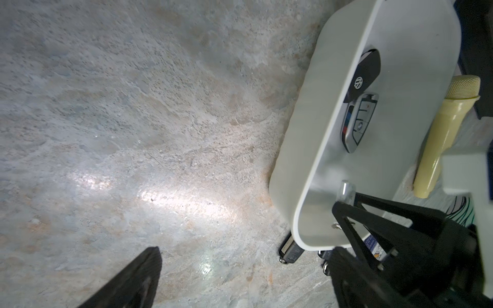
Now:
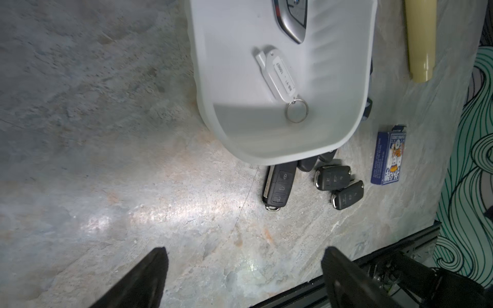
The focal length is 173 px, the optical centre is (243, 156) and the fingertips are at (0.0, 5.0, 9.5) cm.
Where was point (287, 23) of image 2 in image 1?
[347, 138]
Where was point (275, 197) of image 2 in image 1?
[290, 255]
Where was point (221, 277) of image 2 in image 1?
[226, 301]
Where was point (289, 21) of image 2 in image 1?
[349, 138]
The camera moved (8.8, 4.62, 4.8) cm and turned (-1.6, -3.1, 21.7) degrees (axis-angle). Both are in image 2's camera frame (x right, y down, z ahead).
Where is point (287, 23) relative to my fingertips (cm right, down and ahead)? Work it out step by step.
Match in image 1: (347, 138)
Lens distortion: small, but non-square pixels can throw off triangulation
Estimated depth ≈ 17.3 cm
Right of the camera ≈ 4.4 cm
Down from the camera ≈ -12.5 cm
From the fingertips = (right, down, depth) - fingertips = (4.4, -12.5, 17.3) - (0.0, 5.0, 9.5) = (4.4, -17.5, 7.8) cm
Would closing now pinch that exact spot? no
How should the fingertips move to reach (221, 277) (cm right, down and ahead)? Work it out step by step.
Match in image 1: (226, 301)
Lens distortion: small
Corrected for the turn = (226, 301) rotated by (1.6, 3.1, -21.7) degrees = (288, 288)
Disparity in x = 288 - 221 = 67 px
Pixels from centre = 288 - 243 = 45 px
Depth = (focal length * move right - pixels from centre * move ahead) / disparity = (173 * 8.8 - 45 * 4.8) / 67 = (1522.4 - 216) / 67 = 1306.4 / 67 = 19.5 cm
Right of the camera ≈ -2.5 cm
Down from the camera ≈ 12.9 cm
From the fingertips = (right, down, depth) - fingertips = (-2.5, 12.9, 19.5) - (0.0, 5.0, 9.5) = (-2.5, 7.9, 10.0) cm
Would closing now pinch that exact spot? no
